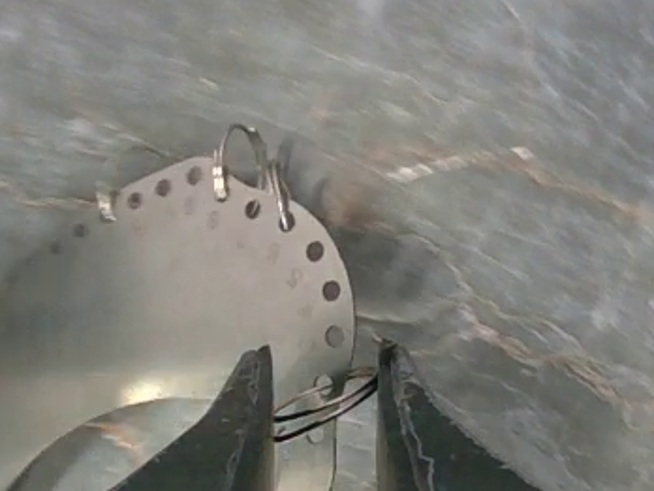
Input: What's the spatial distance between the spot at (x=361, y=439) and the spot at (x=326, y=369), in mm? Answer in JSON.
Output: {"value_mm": 25}
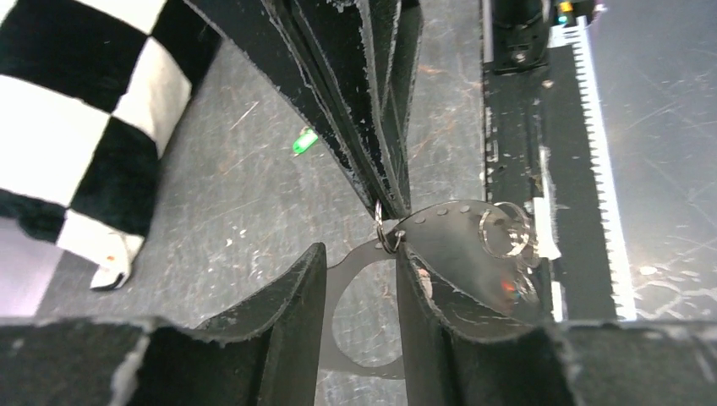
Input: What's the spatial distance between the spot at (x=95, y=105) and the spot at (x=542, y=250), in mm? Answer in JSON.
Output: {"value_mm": 609}
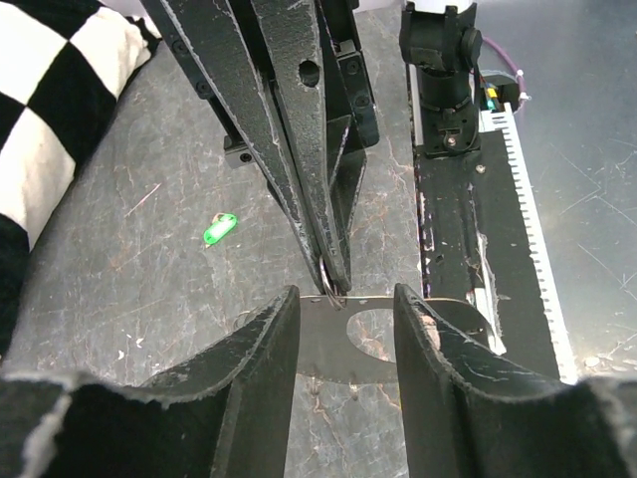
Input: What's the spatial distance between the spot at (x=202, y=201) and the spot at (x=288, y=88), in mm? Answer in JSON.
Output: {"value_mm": 477}
